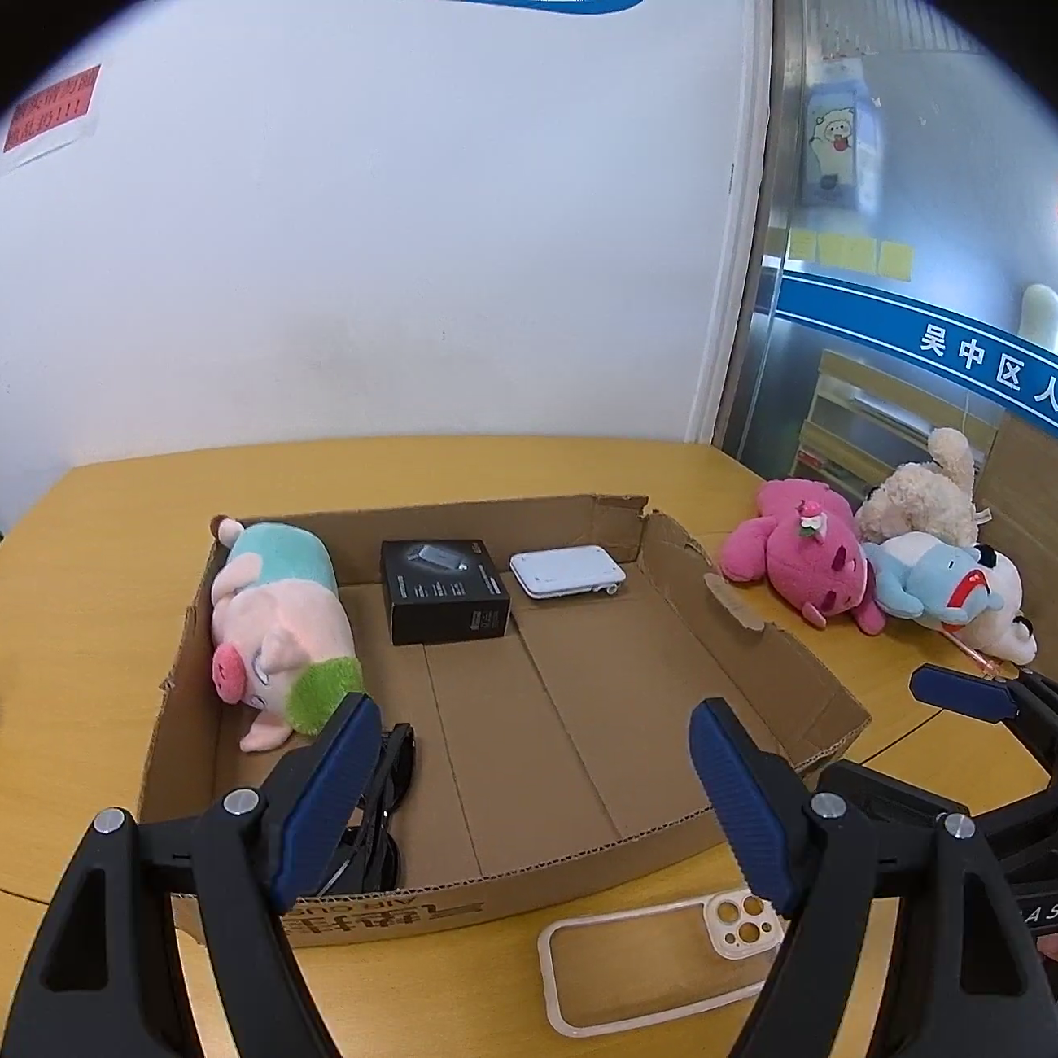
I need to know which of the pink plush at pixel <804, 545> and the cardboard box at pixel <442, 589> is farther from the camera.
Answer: The pink plush, it's more distant.
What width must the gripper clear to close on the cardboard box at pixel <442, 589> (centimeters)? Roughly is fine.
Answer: 10 centimeters
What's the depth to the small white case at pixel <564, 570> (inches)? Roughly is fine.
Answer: Around 19 inches.
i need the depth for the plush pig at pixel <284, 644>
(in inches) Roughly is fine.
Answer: 11 inches or so.
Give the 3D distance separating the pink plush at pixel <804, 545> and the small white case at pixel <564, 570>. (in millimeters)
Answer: Around 269 millimeters, point to point.
